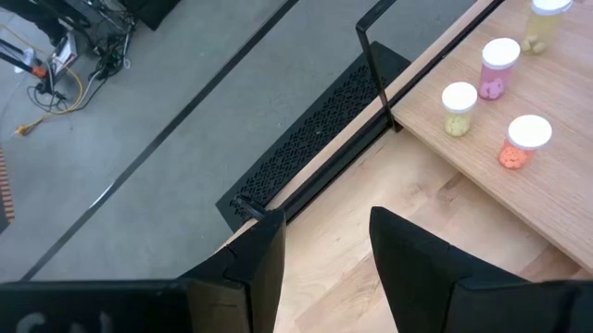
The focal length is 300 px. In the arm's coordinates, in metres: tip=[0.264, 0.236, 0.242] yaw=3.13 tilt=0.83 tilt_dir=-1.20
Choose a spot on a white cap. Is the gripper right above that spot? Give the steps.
White cap: pixel (530, 128)
Spot straight below the gripper: (398, 270)
Error right in the picture ~ 0.117 m
Error up in the picture ~ 0.087 m
Picture right, in the arm's axes = (cos(yaw), sin(yaw)) = (cos(3.13), sin(3.13)) = (-1.000, 0.012)
Picture up, in the arm's axes = (-sin(yaw), cos(yaw)) = (-0.012, -1.000)
Move = error right * picture right + error up * picture up = 0.117 * (-1.000, 0.012) + 0.087 * (-0.012, -1.000) = (-0.118, -0.086) m
Goal = tip + move = (0.264, 0.236) + (-0.118, -0.086) = (0.146, 0.150) m
Length of the move = sqrt((-0.118)**2 + (-0.086)**2) = 0.146 m
Lined up (within 0.02 m)? 0.146 >= 0.02, so no
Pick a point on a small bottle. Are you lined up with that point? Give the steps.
Small bottle: pixel (501, 51)
Spot straight below the gripper: (398, 270)
Error right in the picture ~ 0.115 m
Error up in the picture ~ 0.160 m
Picture right, in the arm's axes = (cos(yaw), sin(yaw)) = (cos(3.13), sin(3.13)) = (-1.000, 0.012)
Picture up, in the arm's axes = (-sin(yaw), cos(yaw)) = (-0.012, -1.000)
Move = error right * picture right + error up * picture up = 0.115 * (-1.000, 0.012) + 0.160 * (-0.012, -1.000) = (-0.117, -0.159) m
Goal = tip + move = (0.264, 0.236) + (-0.117, -0.159) = (0.147, 0.077) m
Length of the move = sqrt((-0.117)**2 + (-0.159)**2) = 0.197 m
Lined up (within 0.02 m)? 0.197 >= 0.02, so no
